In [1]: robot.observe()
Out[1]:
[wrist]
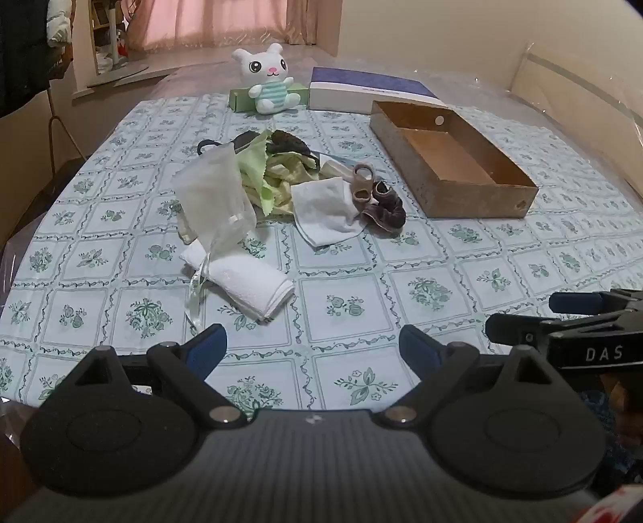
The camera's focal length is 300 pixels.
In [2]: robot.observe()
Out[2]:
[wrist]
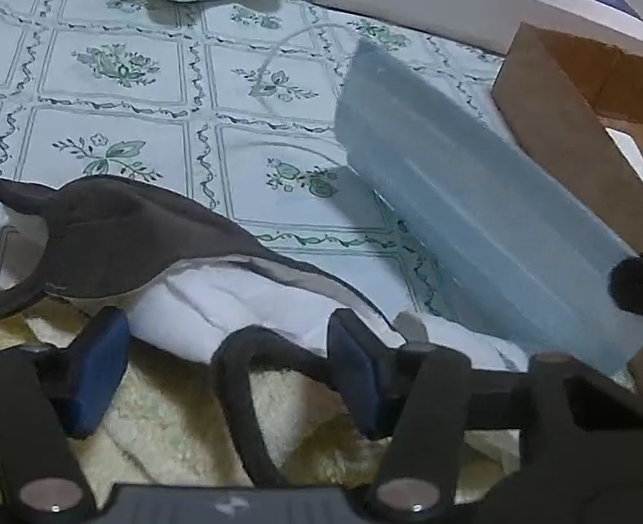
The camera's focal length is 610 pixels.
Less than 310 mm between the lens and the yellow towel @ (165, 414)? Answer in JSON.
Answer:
{"value": true}
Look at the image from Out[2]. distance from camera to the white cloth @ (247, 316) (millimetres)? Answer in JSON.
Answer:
{"value_mm": 165}
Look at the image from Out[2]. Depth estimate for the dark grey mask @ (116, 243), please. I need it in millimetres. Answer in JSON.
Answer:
{"value_mm": 163}
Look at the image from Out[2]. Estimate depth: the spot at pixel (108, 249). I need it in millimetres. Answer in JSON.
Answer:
{"value_mm": 162}
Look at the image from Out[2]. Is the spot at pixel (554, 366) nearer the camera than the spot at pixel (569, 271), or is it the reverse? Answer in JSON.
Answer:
{"value": "spot at pixel (554, 366)"}
